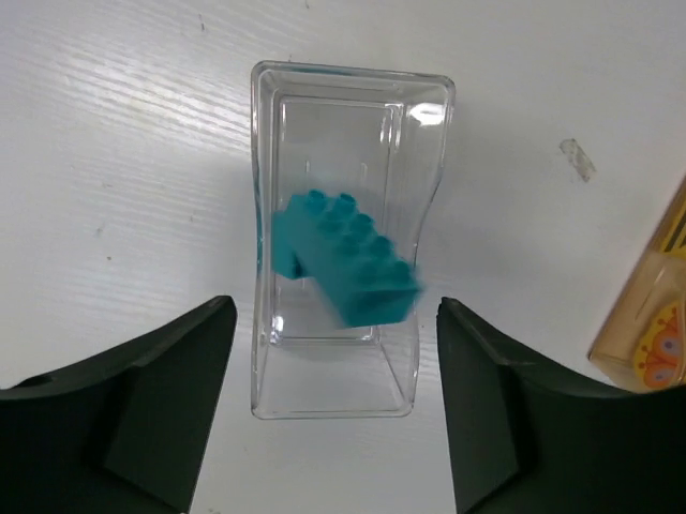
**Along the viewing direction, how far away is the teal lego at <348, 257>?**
approx. 173mm

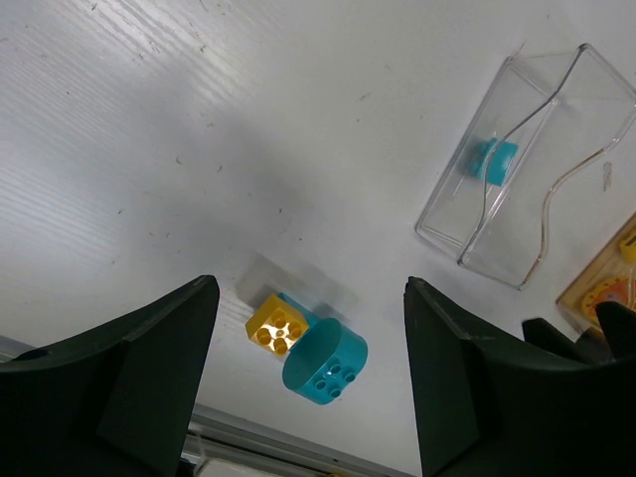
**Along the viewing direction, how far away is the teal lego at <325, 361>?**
approx. 276mm

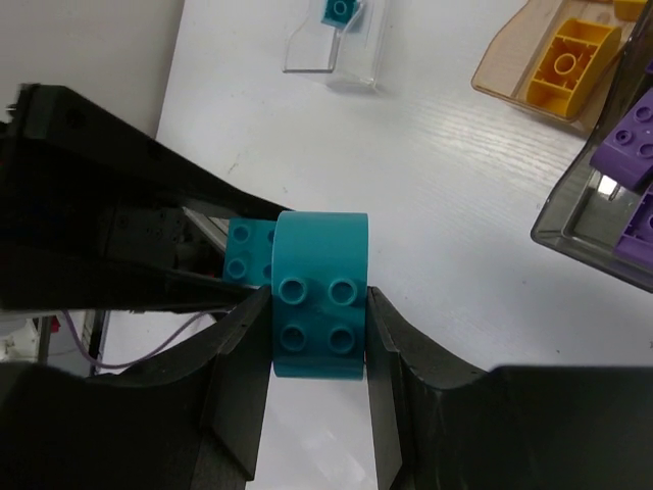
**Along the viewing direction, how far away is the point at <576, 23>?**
approx. 272mm

